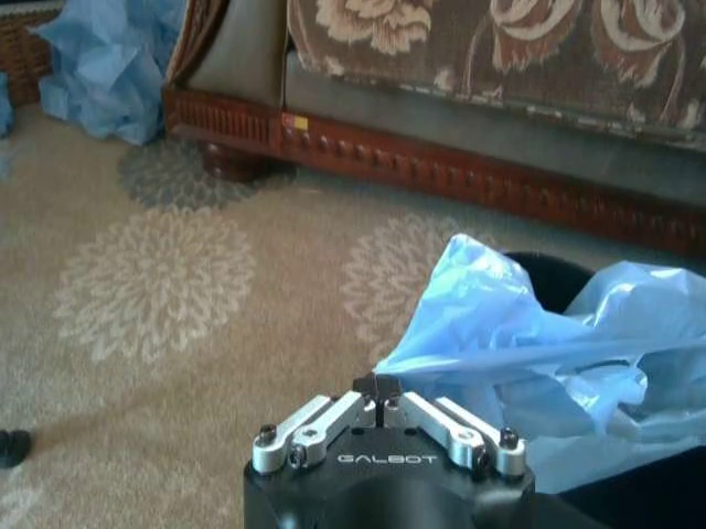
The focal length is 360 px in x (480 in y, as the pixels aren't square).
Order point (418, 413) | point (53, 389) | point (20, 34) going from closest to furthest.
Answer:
point (418, 413) → point (53, 389) → point (20, 34)

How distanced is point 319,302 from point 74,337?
14.83 inches

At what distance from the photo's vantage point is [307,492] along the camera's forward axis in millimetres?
116

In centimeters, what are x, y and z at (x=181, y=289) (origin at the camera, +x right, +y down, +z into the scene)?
(-31.0, 2.7, 62.8)

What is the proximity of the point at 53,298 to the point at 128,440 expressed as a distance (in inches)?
10.51

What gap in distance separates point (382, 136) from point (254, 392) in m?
0.460

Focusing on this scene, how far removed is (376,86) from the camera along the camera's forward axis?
709 millimetres

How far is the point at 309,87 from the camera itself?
2.397 feet

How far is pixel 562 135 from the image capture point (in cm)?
70.3

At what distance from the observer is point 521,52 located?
1.874 ft

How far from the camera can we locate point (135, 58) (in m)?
0.846

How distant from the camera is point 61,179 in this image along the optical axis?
2.564ft

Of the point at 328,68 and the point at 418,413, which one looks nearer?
the point at 418,413

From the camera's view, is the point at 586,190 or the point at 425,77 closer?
the point at 425,77

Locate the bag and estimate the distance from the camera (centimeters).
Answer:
(528,353), 21.3 centimeters

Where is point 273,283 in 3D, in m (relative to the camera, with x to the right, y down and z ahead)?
(-0.159, 0.021, 0.671)

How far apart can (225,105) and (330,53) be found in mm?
274

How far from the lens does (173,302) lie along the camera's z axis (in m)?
0.606
